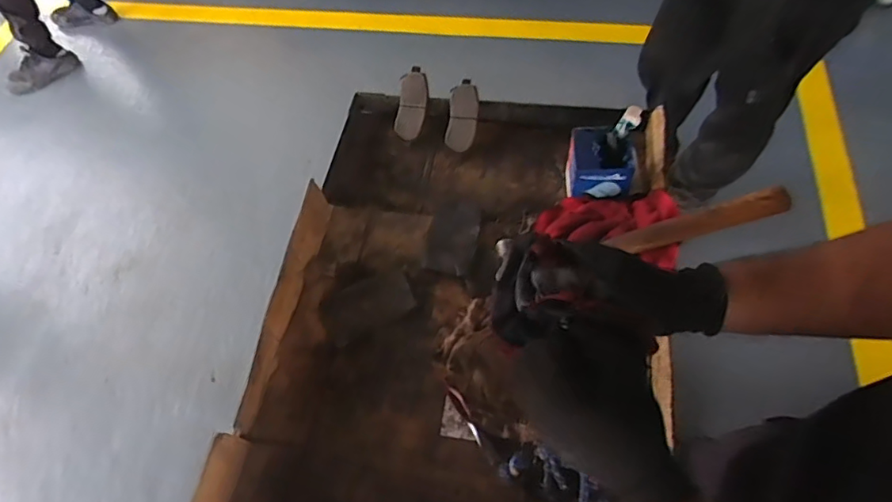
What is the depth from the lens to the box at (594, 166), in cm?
72.5
